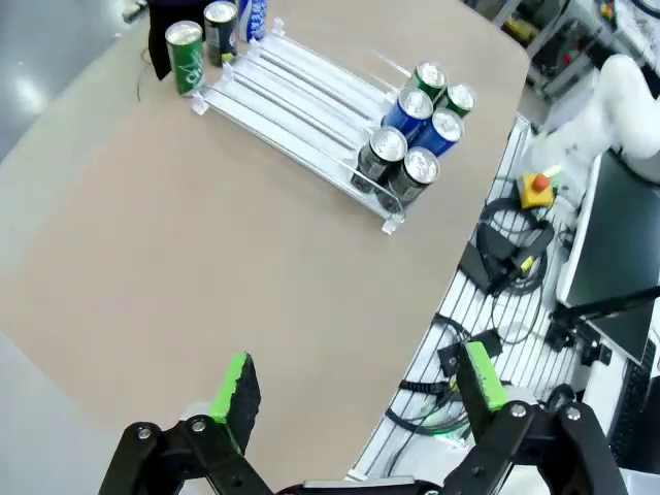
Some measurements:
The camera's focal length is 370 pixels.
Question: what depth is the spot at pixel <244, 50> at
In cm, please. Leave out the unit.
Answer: 59.8

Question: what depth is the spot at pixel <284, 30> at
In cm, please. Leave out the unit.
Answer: 63.3

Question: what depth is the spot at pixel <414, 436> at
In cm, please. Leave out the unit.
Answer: 63.1

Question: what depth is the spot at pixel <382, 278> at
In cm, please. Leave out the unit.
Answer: 56.0

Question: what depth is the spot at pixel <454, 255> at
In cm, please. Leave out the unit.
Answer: 59.9

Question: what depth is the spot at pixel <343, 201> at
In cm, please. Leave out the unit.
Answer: 57.4

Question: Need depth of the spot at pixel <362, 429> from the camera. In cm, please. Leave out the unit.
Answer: 49.9

